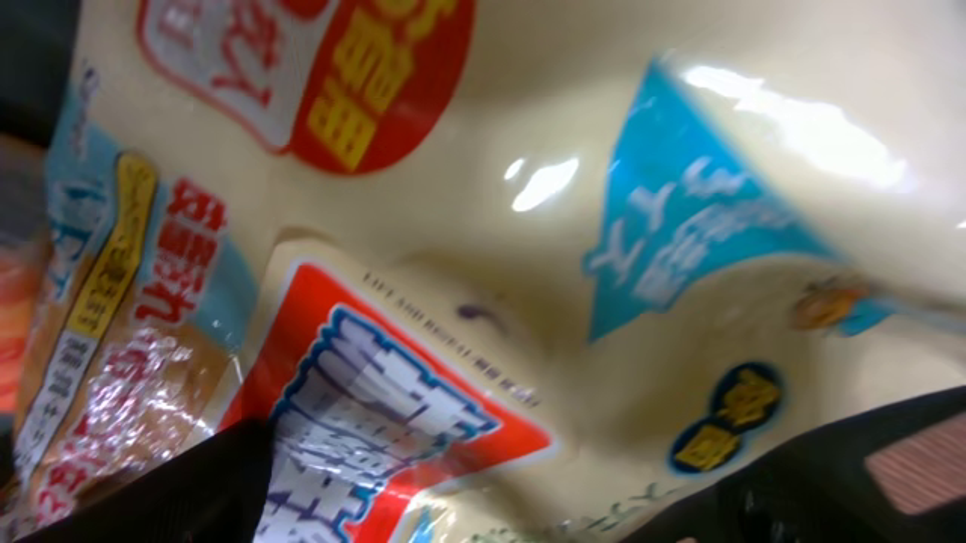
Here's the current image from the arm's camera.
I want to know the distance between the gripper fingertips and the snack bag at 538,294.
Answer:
Roughly 3.6cm.
